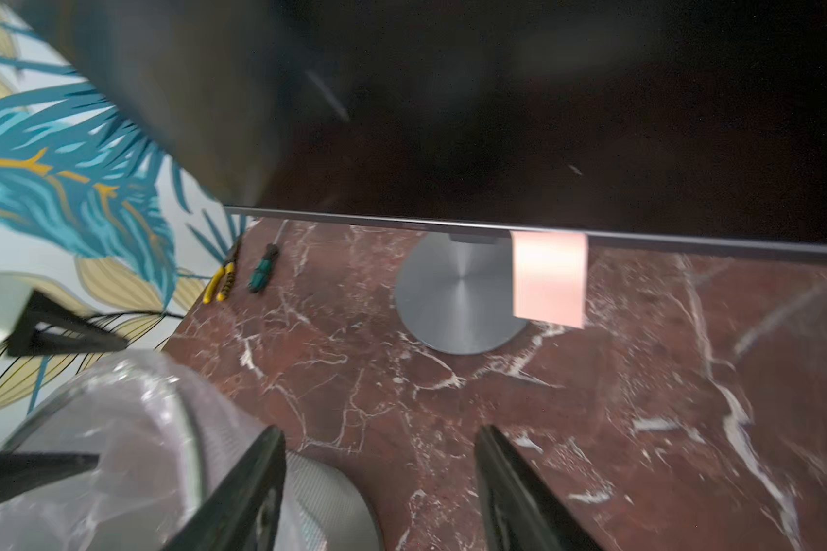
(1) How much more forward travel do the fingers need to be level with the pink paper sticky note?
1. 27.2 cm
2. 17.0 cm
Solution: 2
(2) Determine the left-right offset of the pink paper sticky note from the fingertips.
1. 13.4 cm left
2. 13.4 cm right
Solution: 2
